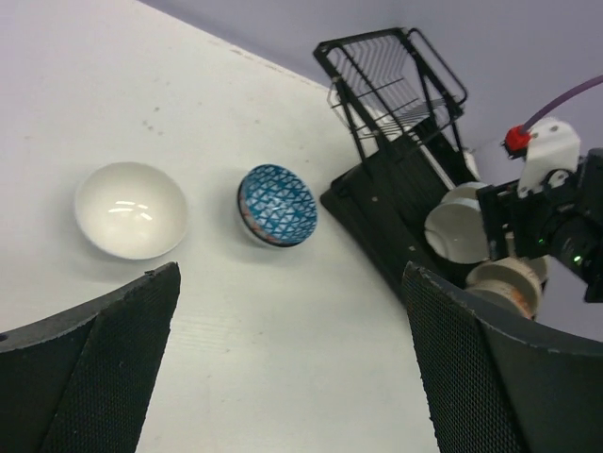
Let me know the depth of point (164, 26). It's about 0.594 m away.
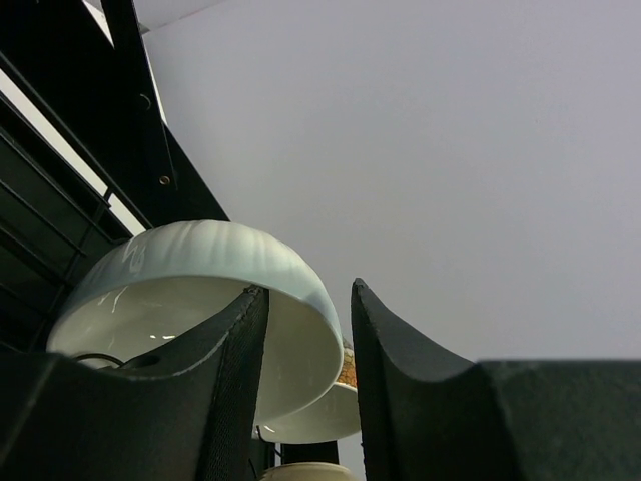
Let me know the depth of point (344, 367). It's about 0.249 m away.
